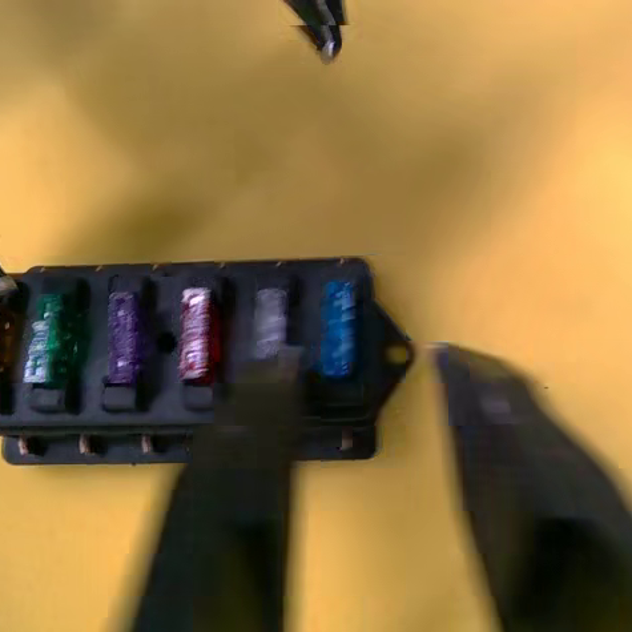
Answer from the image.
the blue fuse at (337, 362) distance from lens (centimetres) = 11.3
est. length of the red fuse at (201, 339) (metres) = 0.022
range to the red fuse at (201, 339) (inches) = 4.5
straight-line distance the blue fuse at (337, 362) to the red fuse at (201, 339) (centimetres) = 3.0
